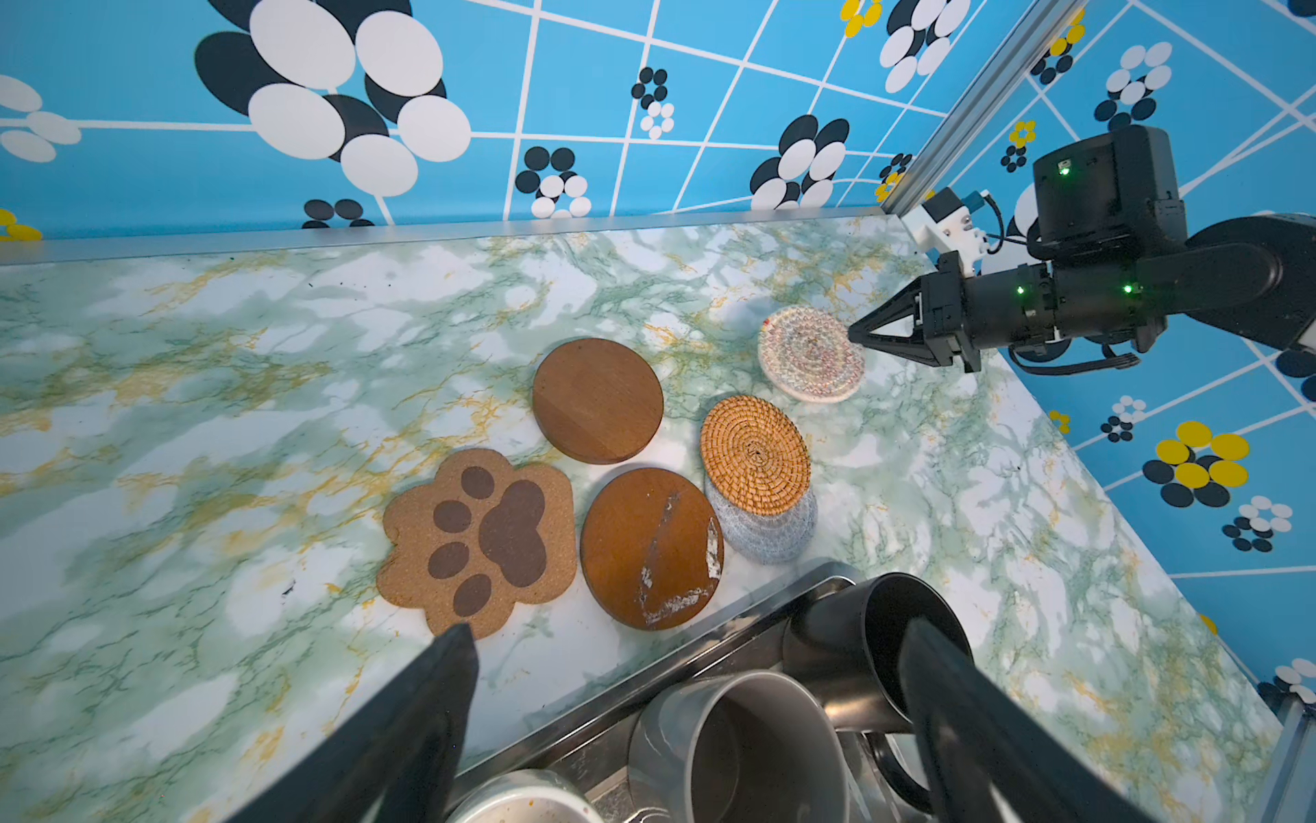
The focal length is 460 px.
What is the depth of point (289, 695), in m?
0.248
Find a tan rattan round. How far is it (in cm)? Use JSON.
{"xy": [754, 453], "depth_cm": 41.4}
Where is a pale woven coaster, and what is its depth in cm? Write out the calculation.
Position in the image: (807, 352)
Endpoints: (758, 354), (863, 354)
Apparent span = 863 - 758 = 105 px
Real span ≈ 10.1 cm
Distance from the camera = focal length · real span / apparent span = 460 · 10.1 / 105 = 44.2 cm
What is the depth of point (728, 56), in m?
0.456
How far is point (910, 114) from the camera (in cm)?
63.4
